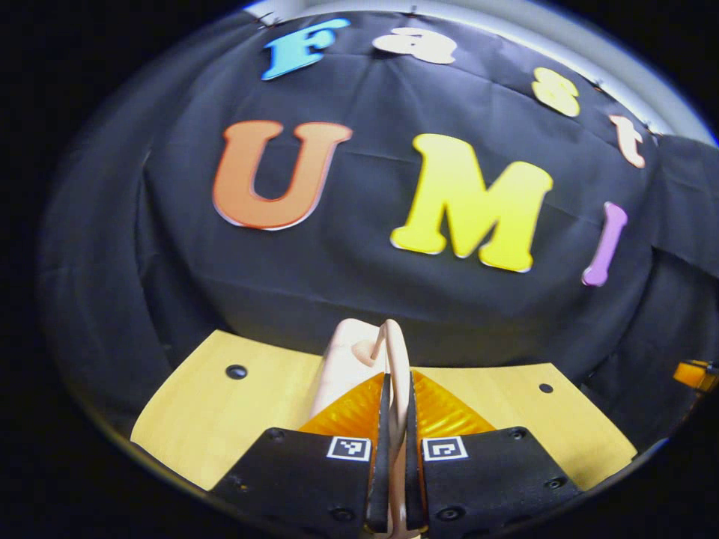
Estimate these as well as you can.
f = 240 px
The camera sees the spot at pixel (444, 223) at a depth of 45.0 cm.
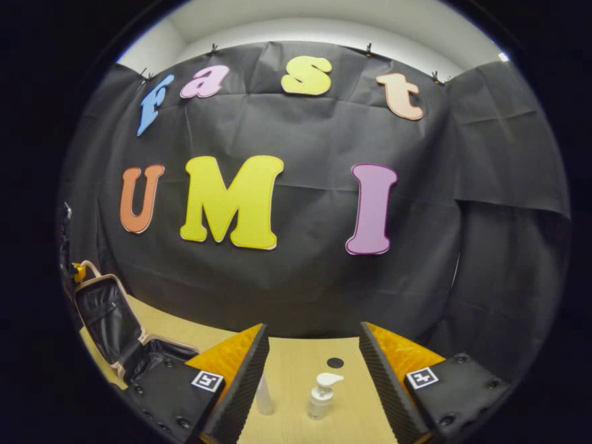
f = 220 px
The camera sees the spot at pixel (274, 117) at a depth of 71.4 cm.
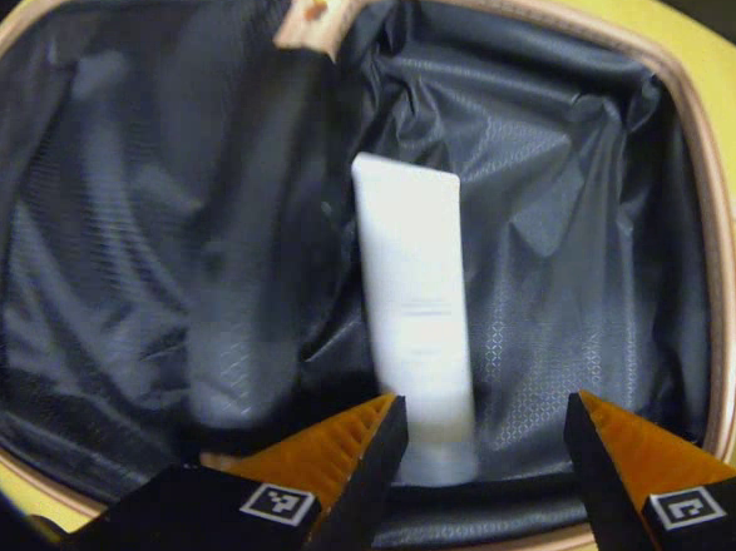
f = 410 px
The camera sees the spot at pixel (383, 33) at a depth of 18.5 cm.
